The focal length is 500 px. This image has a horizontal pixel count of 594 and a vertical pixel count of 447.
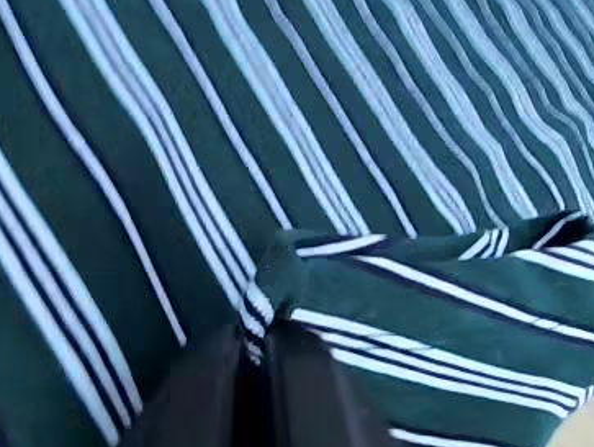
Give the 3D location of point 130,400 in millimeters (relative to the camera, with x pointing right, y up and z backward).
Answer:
(-32, -34, -92)

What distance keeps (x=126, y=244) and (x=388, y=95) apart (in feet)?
0.322

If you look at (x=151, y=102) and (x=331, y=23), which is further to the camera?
(x=331, y=23)

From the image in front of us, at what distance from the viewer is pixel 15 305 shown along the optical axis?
0.298ft

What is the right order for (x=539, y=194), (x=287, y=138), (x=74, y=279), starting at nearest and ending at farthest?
(x=74, y=279) → (x=287, y=138) → (x=539, y=194)

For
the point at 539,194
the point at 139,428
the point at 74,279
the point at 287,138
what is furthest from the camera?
the point at 539,194

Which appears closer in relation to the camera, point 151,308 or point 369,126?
point 151,308

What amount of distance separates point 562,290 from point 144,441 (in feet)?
0.395

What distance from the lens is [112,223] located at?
0.107m

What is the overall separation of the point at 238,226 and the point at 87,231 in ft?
0.110

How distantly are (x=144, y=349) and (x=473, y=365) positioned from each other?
0.078 meters

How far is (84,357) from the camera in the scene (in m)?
0.094

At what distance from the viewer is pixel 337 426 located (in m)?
0.065

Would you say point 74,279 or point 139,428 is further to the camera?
point 74,279

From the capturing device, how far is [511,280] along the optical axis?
5.23 inches

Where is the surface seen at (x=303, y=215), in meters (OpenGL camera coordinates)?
(0.002, 0.002, -0.131)

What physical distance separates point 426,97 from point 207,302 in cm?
10.6

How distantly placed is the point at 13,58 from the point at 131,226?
44mm

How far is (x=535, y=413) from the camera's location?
0.124m

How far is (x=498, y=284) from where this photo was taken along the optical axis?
131mm

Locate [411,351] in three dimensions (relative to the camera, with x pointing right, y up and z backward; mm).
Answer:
(27, -30, -117)

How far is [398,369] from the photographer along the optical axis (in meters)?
0.115

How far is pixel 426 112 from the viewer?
167 millimetres
